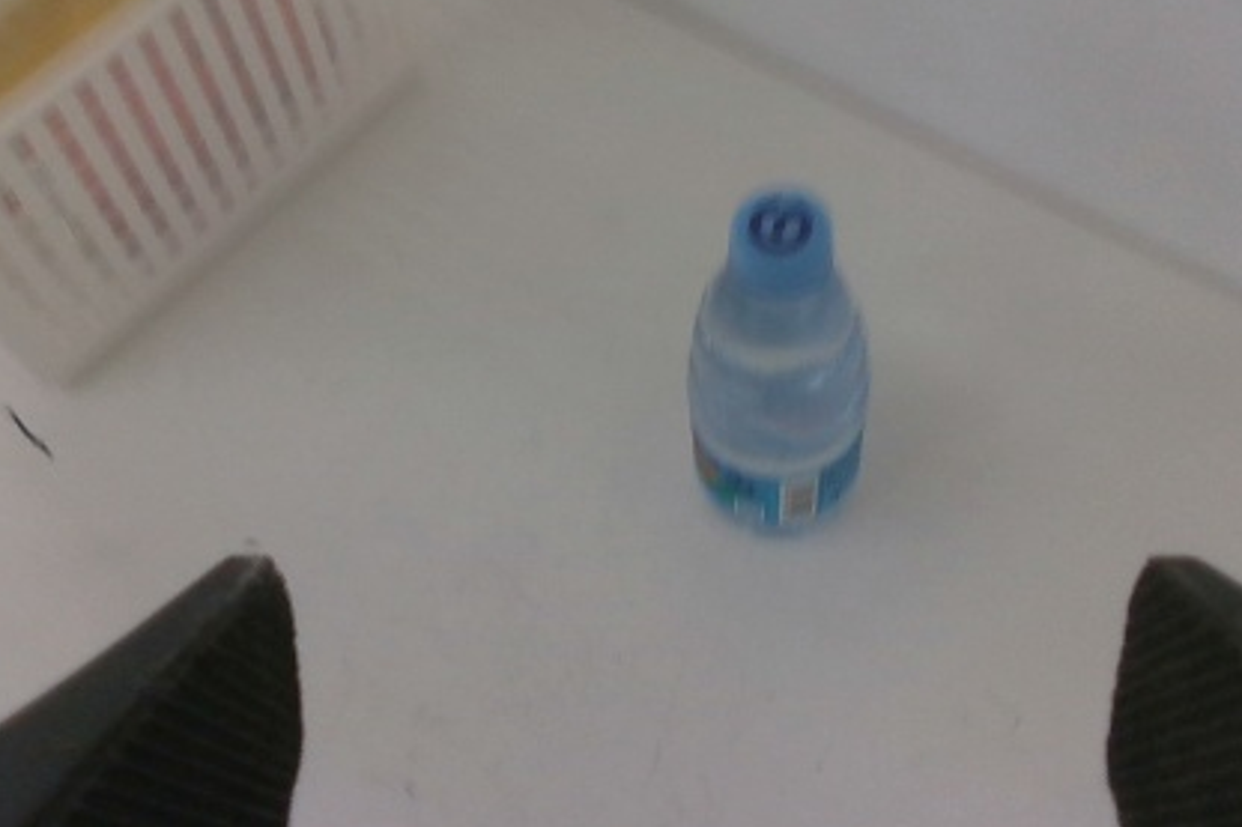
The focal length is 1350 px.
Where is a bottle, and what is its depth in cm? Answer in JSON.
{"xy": [774, 377], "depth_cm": 42.2}
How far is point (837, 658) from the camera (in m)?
0.502
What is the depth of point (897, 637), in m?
0.506
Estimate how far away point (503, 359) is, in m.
0.571
